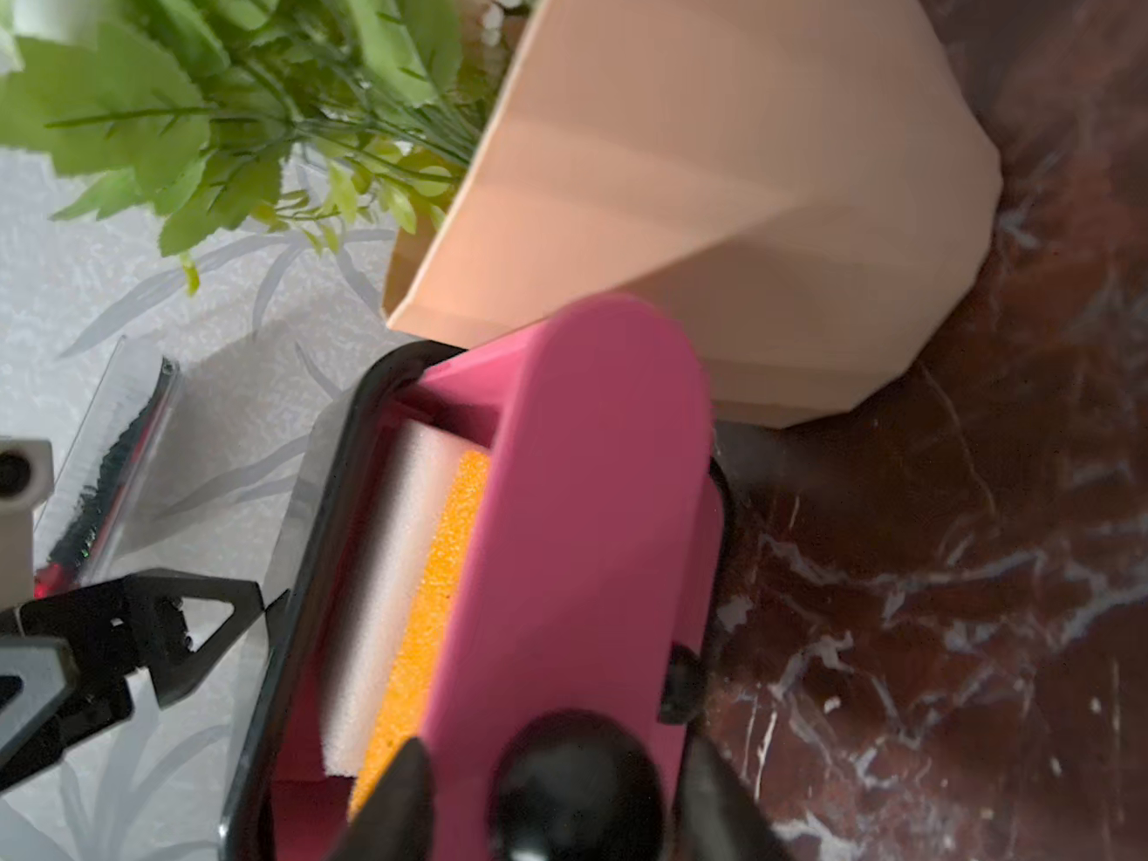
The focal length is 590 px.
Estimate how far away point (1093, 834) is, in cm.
14.7
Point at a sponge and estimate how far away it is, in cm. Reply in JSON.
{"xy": [427, 453], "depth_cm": 20.5}
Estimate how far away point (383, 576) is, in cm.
20.3
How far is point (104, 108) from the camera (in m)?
0.181
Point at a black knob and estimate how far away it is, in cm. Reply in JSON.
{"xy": [579, 795], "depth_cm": 8.6}
